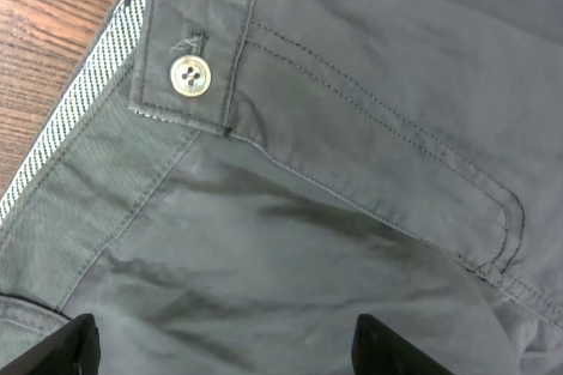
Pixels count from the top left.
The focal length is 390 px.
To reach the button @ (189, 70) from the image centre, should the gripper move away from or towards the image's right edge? away from
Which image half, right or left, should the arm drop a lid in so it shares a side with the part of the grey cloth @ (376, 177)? right
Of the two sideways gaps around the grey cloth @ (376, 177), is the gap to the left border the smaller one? no
